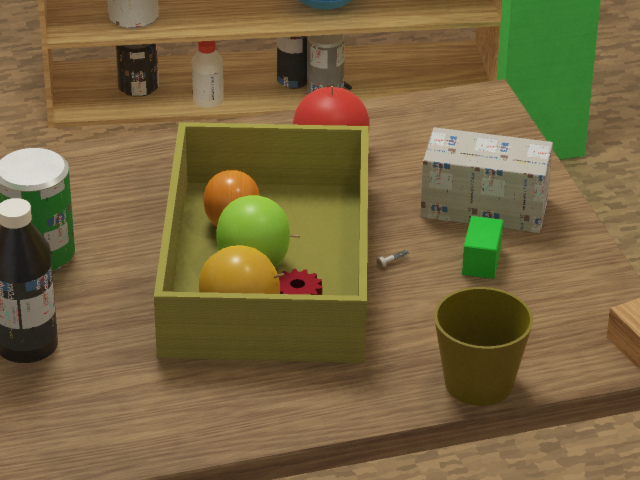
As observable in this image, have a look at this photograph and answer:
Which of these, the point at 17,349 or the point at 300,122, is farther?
the point at 300,122

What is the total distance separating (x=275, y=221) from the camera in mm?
2052

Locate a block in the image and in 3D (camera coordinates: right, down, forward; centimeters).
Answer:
(482,247), at (16.3, 0.8, 207.7)

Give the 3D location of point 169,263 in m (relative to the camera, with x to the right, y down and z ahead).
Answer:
(-0.147, 0.023, 2.023)

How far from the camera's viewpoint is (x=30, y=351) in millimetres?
1975

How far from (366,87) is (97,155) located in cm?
151.0

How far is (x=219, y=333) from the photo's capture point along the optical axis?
197.1cm

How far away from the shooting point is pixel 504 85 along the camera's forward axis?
7.859ft

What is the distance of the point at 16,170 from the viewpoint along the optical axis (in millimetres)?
2051

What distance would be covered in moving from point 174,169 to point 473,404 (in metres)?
0.410

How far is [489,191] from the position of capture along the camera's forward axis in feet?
7.031

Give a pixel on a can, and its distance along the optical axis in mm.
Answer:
(44,196), 2038 mm

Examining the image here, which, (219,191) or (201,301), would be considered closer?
(201,301)

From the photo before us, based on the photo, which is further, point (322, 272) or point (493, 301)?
point (322, 272)

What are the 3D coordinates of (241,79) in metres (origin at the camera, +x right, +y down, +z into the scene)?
(-0.142, -0.290, 3.752)

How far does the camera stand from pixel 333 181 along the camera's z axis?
7.282 ft

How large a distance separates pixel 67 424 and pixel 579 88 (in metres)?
1.761

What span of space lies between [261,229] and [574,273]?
0.325 meters

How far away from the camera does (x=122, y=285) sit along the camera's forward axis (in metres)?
2.083
